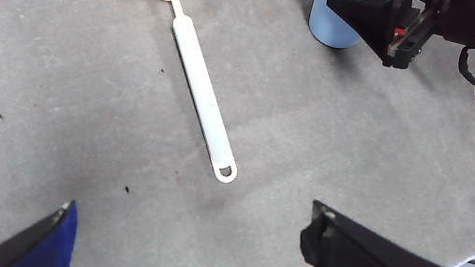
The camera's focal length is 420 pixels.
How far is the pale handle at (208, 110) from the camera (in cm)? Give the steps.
True size ~ 16.3 cm
Opposite edges: (181, 15), (228, 181)
Apparent size = sqrt((228 - 181)**2 + (181 - 15)**2) = 173 px
Distance from the camera = focal length * true size / apparent size = 420 * 16.3 / 173 = 39.6 cm
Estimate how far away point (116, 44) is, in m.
0.405
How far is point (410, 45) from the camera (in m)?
0.334
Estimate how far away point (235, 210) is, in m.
0.351
